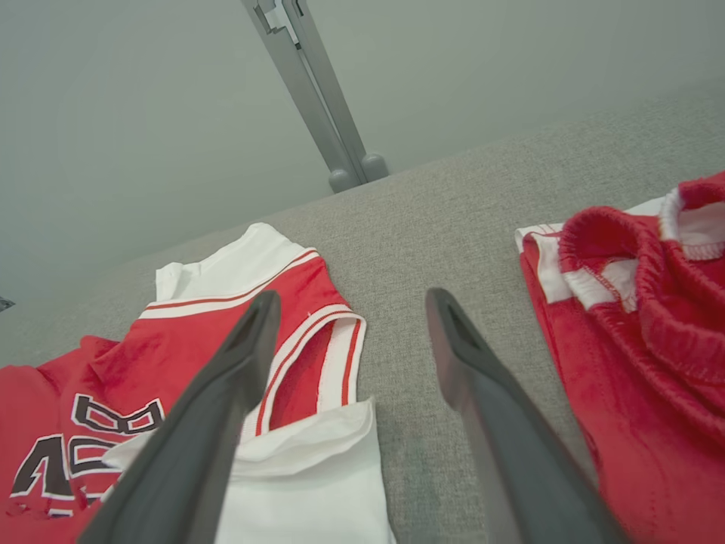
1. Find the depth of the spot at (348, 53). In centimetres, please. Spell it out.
forty-eight centimetres
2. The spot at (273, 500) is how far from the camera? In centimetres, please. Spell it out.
sixteen centimetres
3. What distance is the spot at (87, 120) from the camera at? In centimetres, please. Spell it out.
fifty-two centimetres
